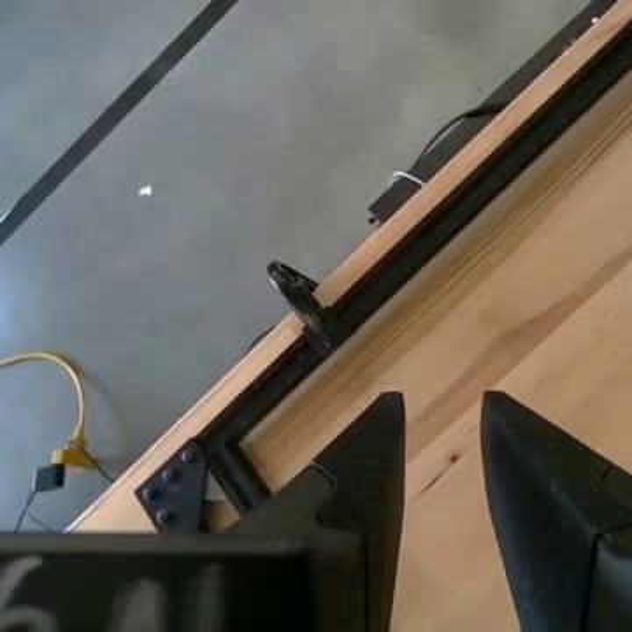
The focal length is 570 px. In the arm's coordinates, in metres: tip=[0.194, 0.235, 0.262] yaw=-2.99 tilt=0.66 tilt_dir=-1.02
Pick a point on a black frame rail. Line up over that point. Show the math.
Black frame rail: pixel (172, 490)
Going straight down, the gripper lands at: (540, 451)
Error right in the picture: about -0.256 m
Error up in the picture: about -0.025 m
Picture right, in the arm's axes = (cos(yaw), sin(yaw)) = (cos(-2.99), sin(-2.99)) = (-0.989, -0.151)
Picture up, in the arm's axes = (-sin(yaw), cos(yaw)) = (0.151, -0.989)
Move = error right * picture right + error up * picture up = -0.256 * (-0.989, -0.151) + (-0.025) * (0.151, -0.989) = (0.249, 0.063) m
Target = tip + move = (0.194, 0.235) + (0.249, 0.063) = (0.443, 0.298) m
Length of the move = sqrt(0.249^2 + 0.063^2) = 0.257 m
Lined up to begin with (within 0.02 m)? 0.257 >= 0.02, so no
